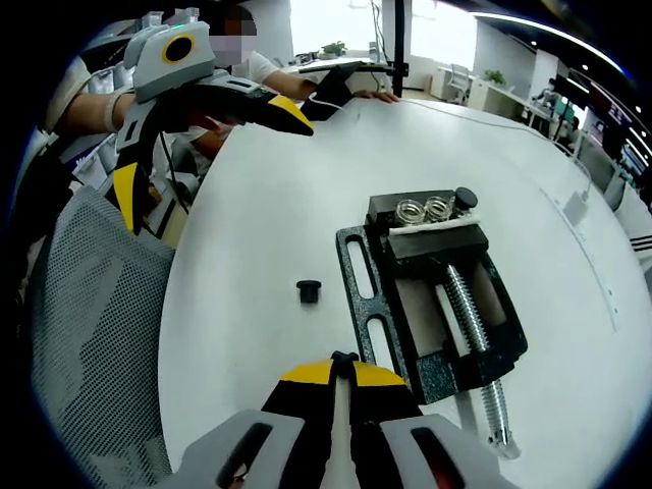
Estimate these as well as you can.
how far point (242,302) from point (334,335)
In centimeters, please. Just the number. 7.9
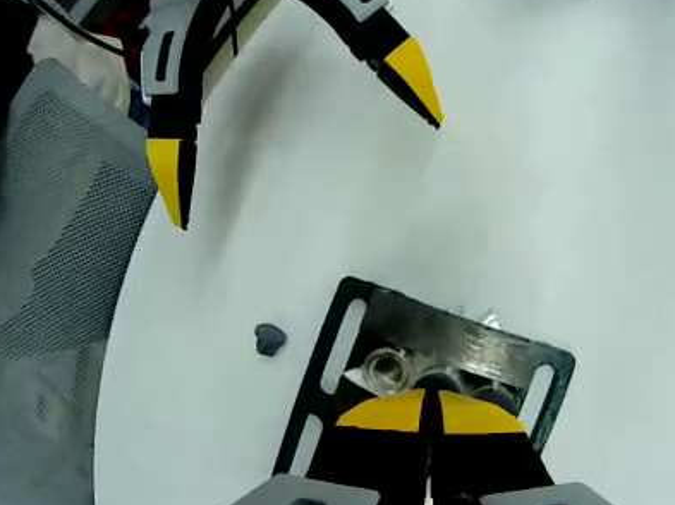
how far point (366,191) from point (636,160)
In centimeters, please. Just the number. 17.9
